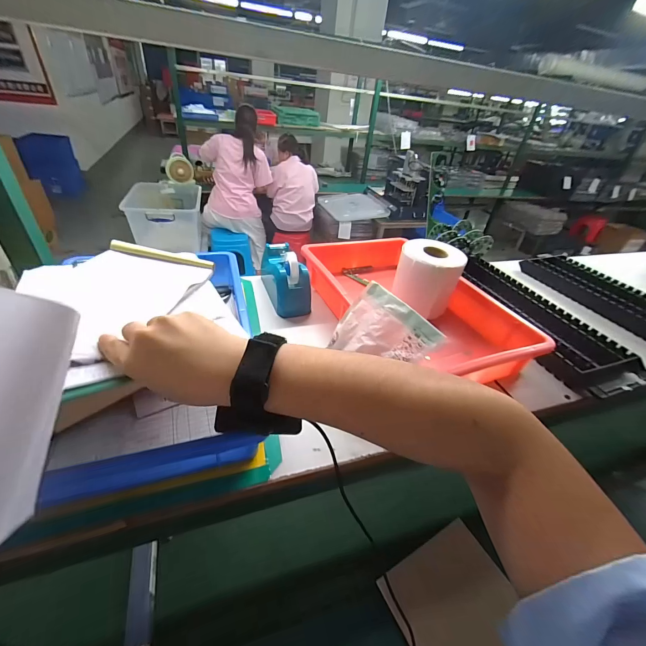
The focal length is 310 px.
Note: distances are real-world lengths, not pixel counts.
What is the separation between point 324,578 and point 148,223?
7.341 ft

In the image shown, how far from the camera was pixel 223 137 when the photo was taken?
224.7 cm

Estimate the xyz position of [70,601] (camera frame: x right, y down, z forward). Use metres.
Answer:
(-0.351, 0.386, 0.426)

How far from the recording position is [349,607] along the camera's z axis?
53.7 centimetres

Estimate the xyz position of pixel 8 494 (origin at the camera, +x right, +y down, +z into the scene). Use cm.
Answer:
(-13.8, 7.5, 13.4)

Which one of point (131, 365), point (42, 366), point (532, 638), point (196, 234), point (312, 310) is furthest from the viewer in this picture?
point (196, 234)

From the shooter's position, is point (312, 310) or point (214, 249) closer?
point (312, 310)

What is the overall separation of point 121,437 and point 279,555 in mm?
444

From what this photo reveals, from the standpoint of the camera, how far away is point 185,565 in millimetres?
550

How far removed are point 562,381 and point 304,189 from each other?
2.478m

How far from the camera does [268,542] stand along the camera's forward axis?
58.8 centimetres

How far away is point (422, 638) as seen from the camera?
0.556 m

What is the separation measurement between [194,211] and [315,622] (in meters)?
2.252

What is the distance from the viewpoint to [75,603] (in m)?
0.430

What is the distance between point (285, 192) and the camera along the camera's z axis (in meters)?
2.572

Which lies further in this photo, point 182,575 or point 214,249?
point 214,249

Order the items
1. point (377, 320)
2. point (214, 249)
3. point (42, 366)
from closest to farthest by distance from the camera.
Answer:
point (42, 366) < point (377, 320) < point (214, 249)

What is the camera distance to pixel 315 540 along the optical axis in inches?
23.19

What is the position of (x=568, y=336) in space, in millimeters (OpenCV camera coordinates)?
(422, 24, 527)

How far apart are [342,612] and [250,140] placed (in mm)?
2570

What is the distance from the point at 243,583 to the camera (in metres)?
0.552

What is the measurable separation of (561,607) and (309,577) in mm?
548

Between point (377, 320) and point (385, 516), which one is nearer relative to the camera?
point (377, 320)
